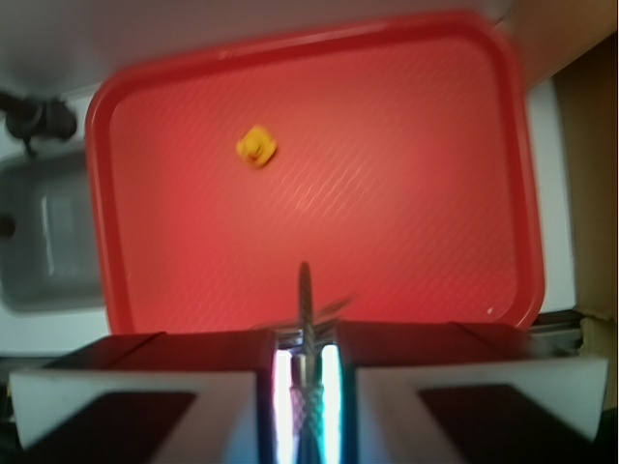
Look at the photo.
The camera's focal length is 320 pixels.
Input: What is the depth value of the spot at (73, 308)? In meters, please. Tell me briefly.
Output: Measured from the camera, the spot at (73, 308) is 0.330 meters away.
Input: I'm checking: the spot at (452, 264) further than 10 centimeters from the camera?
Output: yep
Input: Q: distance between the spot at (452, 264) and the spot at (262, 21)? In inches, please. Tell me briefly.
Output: Taking depth into account, the spot at (452, 264) and the spot at (262, 21) are 10.7 inches apart.
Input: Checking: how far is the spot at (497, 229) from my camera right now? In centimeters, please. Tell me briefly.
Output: Measured from the camera, the spot at (497, 229) is 27.9 centimeters away.
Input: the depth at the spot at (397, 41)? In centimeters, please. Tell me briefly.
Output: The spot at (397, 41) lies at roughly 27.8 centimeters from the camera.
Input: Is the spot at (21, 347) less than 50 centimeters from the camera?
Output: yep
